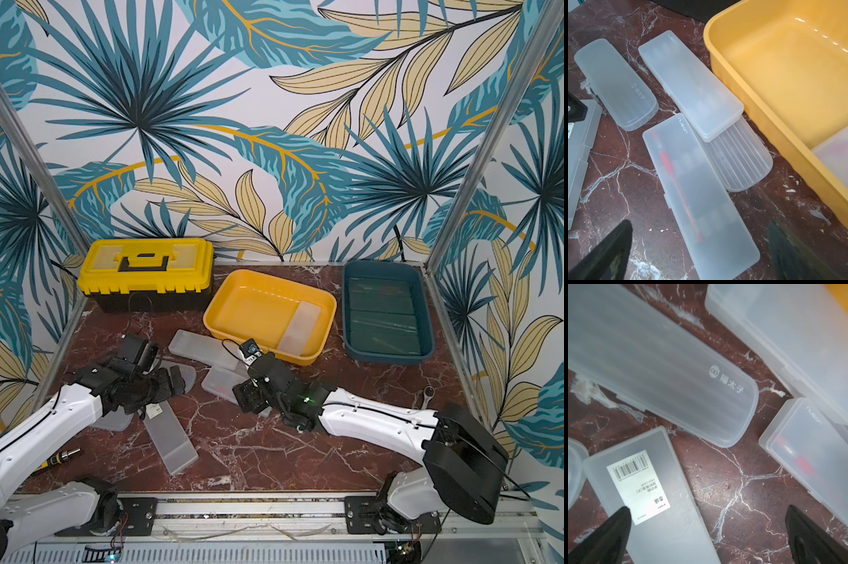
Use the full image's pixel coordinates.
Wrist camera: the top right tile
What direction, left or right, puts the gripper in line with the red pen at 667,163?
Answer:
left
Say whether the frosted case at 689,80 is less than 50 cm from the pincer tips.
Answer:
yes
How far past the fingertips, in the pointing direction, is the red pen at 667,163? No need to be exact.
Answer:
0.11 m
